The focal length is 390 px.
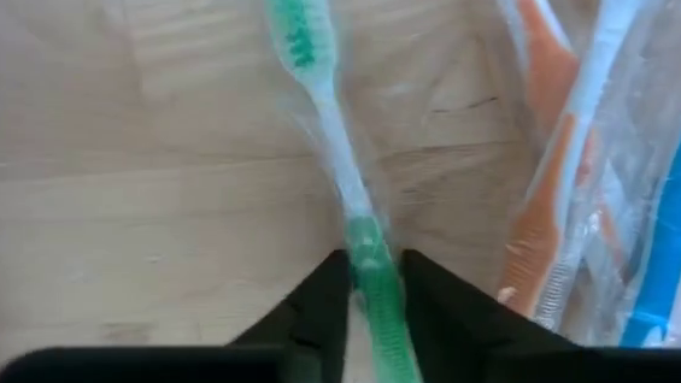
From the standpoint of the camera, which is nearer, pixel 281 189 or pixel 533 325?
pixel 533 325

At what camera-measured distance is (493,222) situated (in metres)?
0.104

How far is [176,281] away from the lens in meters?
0.123

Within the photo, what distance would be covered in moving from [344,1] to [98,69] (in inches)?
2.68

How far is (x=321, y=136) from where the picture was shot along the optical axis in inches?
3.95

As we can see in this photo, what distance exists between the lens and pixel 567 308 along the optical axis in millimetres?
105

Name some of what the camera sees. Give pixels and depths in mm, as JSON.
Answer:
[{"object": "green toothbrush", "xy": [310, 46], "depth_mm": 93}]

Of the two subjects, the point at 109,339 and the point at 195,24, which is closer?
the point at 195,24

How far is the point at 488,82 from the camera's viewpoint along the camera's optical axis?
9.1cm

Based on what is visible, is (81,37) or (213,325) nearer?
(81,37)

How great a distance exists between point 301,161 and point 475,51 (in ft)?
0.167

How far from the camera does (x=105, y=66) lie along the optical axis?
0.340 feet

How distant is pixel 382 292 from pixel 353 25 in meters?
0.069

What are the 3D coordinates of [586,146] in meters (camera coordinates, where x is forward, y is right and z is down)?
(0.092, 0.058, -0.011)

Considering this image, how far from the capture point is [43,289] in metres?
0.128

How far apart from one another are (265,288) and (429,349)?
0.057 m

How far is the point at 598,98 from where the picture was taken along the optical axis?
0.291ft

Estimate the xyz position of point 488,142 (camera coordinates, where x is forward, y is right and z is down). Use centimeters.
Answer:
(9.6, 3.6, -1.2)
